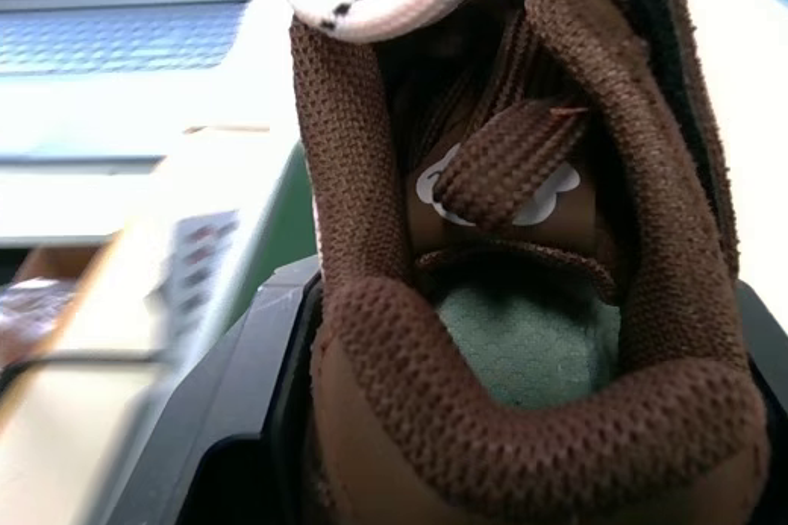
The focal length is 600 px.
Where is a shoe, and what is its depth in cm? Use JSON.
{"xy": [532, 383], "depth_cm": 7.3}
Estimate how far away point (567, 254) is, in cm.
6.9
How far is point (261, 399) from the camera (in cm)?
6.2
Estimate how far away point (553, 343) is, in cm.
7.5
